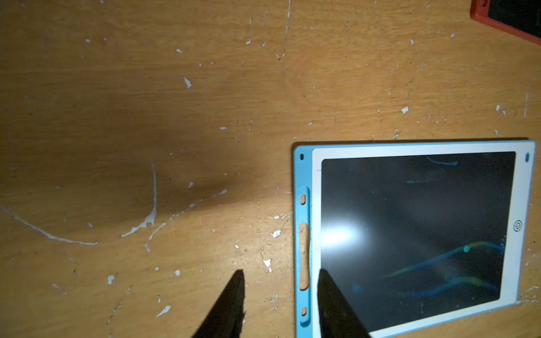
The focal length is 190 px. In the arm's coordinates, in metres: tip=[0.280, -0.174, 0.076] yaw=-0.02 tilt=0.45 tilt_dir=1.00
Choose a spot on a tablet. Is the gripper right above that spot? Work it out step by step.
Tablet: pixel (412, 213)
Going straight down, the gripper lands at: (257, 227)
Error right in the picture ≈ 0.152 m
Error up in the picture ≈ 0.003 m
Picture right, in the arm's axes = (cos(yaw), sin(yaw)) = (cos(-0.02), sin(-0.02)) = (1.000, -0.020)
Picture up, in the arm's axes = (-sin(yaw), cos(yaw)) = (0.020, 1.000)
Move = error right · picture right + error up · picture up = 0.152 · (1.000, -0.020) + 0.003 · (0.020, 1.000) = (0.152, 0.000) m
New position = tip + move = (0.280, -0.174) + (0.152, 0.000) = (0.432, -0.174) m
Distance to move = √(0.152² + 0.000²) = 0.152 m
Lined up (within 0.02 m)? 0.152 ≥ 0.02, so no
